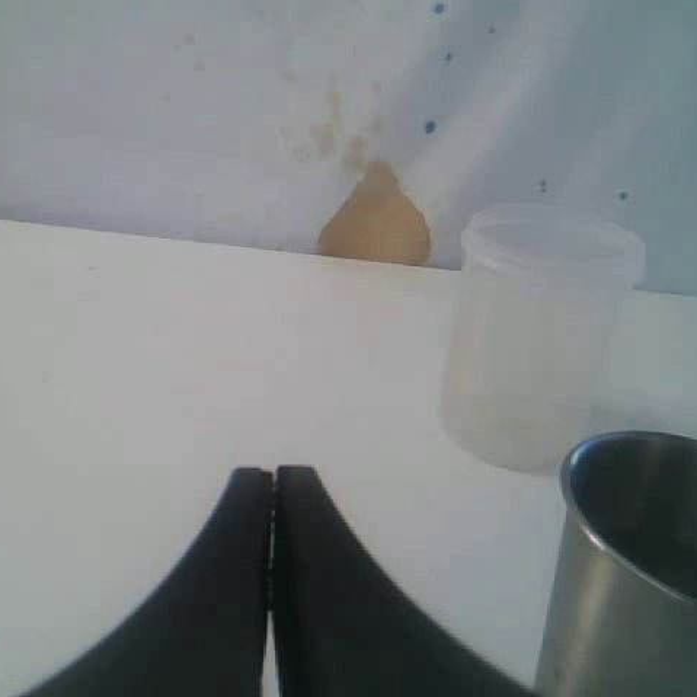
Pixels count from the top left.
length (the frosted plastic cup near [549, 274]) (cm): 16.1
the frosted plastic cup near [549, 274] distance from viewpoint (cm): 38.6
